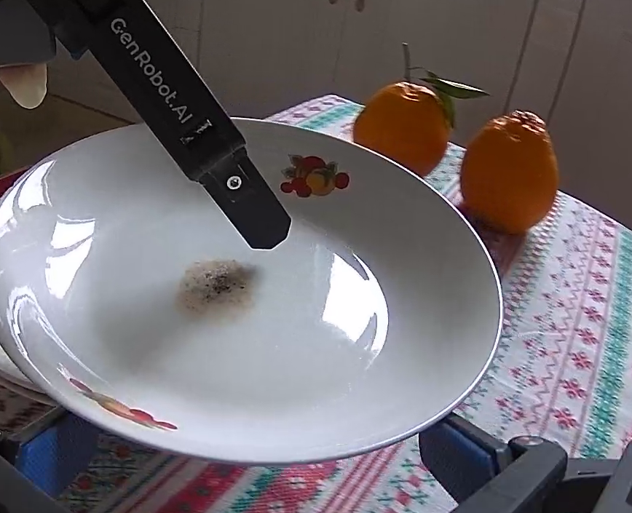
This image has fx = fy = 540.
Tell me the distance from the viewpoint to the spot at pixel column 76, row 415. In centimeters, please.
11.2 centimeters.

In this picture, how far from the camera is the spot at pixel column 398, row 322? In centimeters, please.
17.6 centimeters.

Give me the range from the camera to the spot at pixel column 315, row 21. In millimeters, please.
1098 millimeters.

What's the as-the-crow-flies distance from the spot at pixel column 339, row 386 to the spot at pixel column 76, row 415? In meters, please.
0.075 meters.

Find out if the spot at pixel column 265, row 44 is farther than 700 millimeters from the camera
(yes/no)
Yes.

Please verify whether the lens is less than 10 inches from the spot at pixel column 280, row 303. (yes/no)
Yes.

